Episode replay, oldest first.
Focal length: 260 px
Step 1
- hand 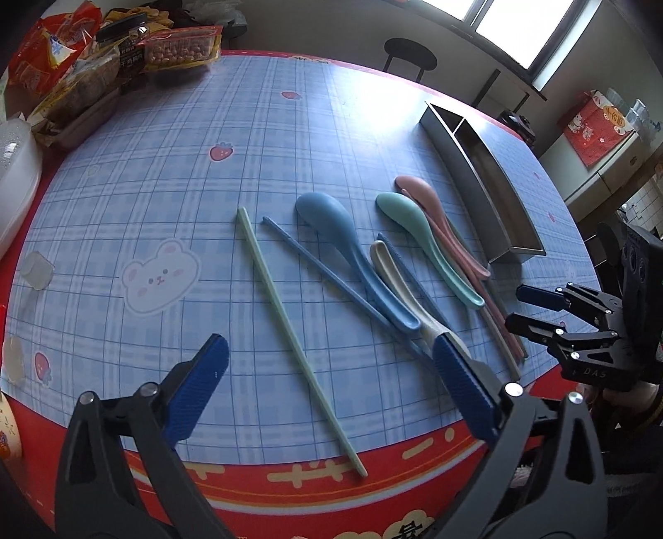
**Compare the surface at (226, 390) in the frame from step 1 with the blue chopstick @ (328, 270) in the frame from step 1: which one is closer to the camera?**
surface at (226, 390) in the frame from step 1

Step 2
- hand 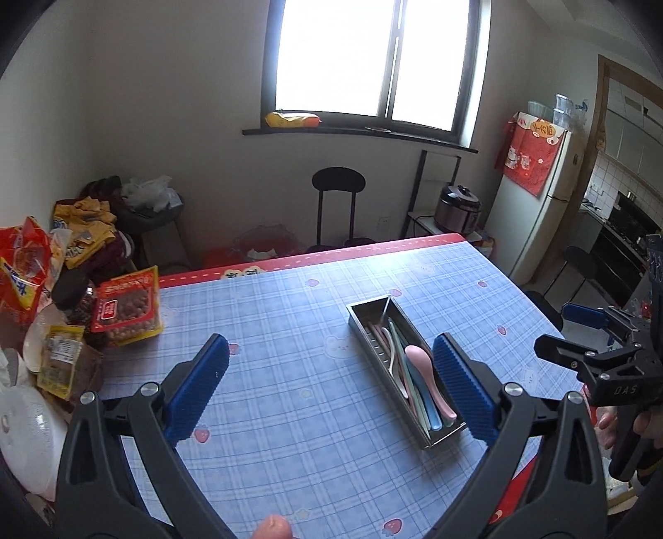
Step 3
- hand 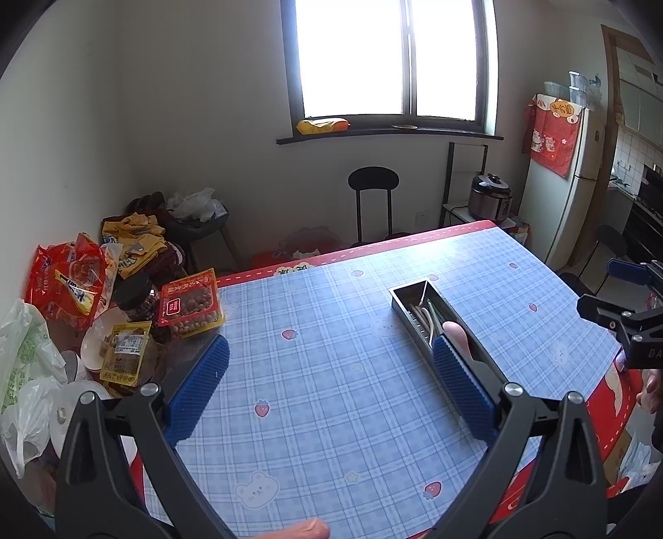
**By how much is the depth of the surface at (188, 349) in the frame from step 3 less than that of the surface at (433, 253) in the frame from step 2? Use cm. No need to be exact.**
24

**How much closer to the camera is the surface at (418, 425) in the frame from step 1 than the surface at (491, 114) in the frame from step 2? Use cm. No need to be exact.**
122

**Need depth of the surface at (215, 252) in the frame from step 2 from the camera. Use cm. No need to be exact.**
122

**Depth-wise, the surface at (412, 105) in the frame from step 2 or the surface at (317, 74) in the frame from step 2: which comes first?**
surface at (317, 74) in the frame from step 2

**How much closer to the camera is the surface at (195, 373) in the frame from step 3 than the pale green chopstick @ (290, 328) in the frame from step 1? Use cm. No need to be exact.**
9

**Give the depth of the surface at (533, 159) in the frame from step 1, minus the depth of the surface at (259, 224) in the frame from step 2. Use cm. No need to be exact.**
-75

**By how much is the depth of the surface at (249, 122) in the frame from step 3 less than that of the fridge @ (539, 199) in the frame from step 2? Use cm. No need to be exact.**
33

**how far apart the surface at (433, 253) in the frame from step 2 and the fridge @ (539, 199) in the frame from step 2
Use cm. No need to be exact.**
142

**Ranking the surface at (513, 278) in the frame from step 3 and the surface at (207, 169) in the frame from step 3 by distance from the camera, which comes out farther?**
surface at (207, 169) in the frame from step 3

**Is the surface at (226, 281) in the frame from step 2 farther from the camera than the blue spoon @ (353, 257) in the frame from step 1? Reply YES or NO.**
YES

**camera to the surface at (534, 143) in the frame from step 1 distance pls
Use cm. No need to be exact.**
100

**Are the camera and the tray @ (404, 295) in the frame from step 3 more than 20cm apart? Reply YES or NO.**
YES

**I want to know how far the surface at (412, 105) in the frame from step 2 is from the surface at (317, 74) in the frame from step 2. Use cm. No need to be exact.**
66

